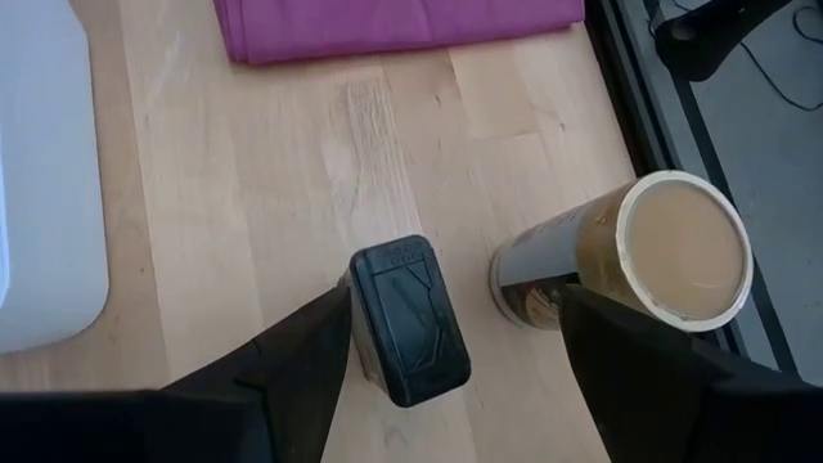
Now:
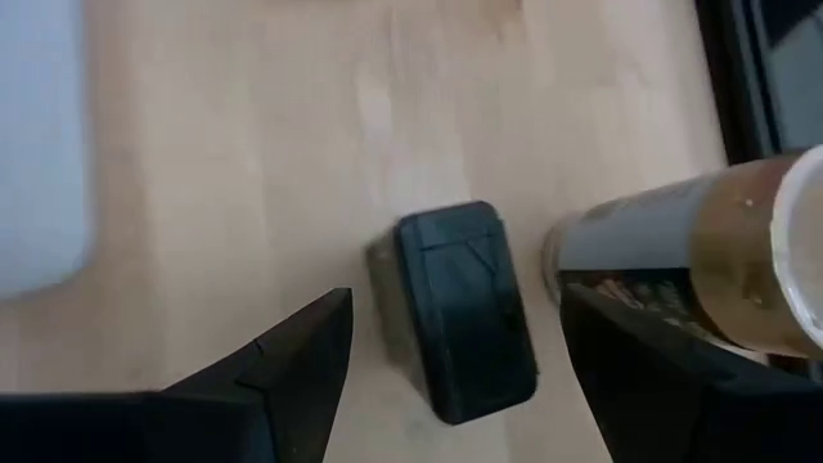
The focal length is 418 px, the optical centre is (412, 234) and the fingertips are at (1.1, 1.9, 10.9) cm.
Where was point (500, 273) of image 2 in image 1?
[434, 287]
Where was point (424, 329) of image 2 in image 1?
[380, 337]
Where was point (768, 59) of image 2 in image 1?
[658, 104]
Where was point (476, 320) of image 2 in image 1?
[418, 325]
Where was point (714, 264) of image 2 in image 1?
[590, 267]
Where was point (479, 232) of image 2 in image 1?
[415, 258]
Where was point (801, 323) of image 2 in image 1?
[645, 303]
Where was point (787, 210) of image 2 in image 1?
[625, 223]
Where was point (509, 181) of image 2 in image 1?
[458, 218]
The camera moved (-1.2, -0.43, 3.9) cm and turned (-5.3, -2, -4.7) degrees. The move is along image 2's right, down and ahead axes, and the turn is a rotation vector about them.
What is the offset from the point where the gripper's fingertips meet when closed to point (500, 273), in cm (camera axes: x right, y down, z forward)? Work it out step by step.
In image 1: (434, 287)
Lens distortion: small
Corrected for the turn = (434, 287) rotated by (5.3, 2, 4.7) degrees = (446, 250)
Parallax in x = 446 - 500 = -54 px
Pixels from centre = 446 - 412 = 34 px
Depth = (focal length * move right - pixels from centre * move ahead) / parallax = (418 * (-1.2) - 34 * 3.9) / (-54) = (-501.6 - 132.6) / (-54) = -634.2 / (-54) = 11.7 cm
Right of the camera = (x - centre x) * depth / focal length = (500 - 412) * 11.7 / 418 = 2.5 cm
Down from the camera = (y - centre y) * depth / focal length = (273 - 234) * 11.7 / 418 = 1.1 cm
From the fingertips = (right, down, depth) - fingertips = (2.5, 1.1, 11.7) - (1.1, 1.9, 10.9) = (1.4, -0.8, 0.8) cm
Would closing now pinch that exact spot? maybe
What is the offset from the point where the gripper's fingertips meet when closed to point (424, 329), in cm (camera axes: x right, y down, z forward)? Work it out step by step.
In image 1: (380, 337)
Lens distortion: small
Corrected for the turn = (380, 337) rotated by (5.3, 2, 4.7) degrees = (388, 294)
Parallax in x = 388 - 424 = -36 px
Pixels from centre = 388 - 412 = -24 px
Depth = (focal length * move right - pixels from centre * move ahead) / parallax = (418 * (-1.2) - (-24) * 3.9) / (-36) = (-501.6 - (-93.6)) / (-36) = -408 / (-36) = 11.3 cm
Right of the camera = (x - centre x) * depth / focal length = (424 - 412) * 11.3 / 418 = 0.3 cm
Down from the camera = (y - centre y) * depth / focal length = (329 - 234) * 11.3 / 418 = 2.6 cm
From the fingertips = (right, down, depth) - fingertips = (0.3, 2.6, 11.3) - (1.1, 1.9, 10.9) = (-0.8, 0.7, 0.4) cm
Would closing now pinch that exact spot? yes
